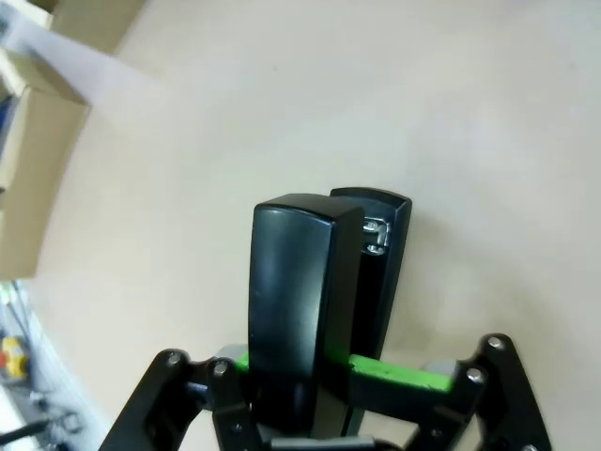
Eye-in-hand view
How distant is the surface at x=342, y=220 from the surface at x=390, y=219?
around 4.5cm
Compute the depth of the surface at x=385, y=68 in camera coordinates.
around 18.8cm
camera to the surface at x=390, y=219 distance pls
around 12.8cm
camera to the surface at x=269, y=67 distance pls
around 21.6cm
